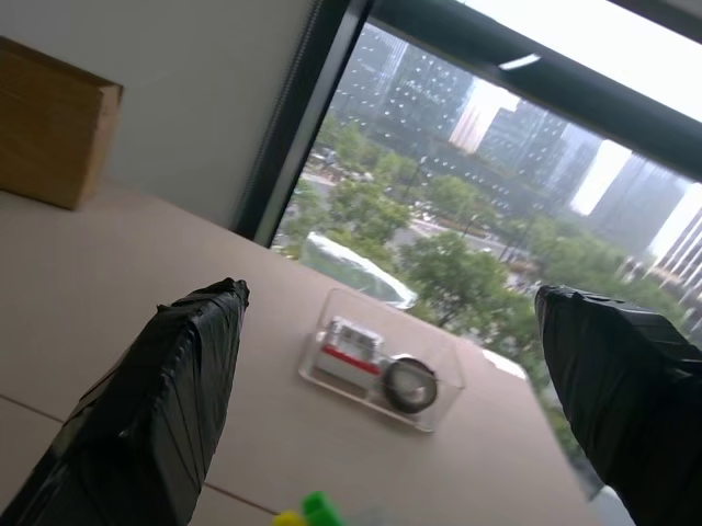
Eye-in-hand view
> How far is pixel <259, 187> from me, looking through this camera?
About 88.4 centimetres
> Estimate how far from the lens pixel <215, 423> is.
About 8.2 centimetres
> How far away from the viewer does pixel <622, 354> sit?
About 6.7 centimetres
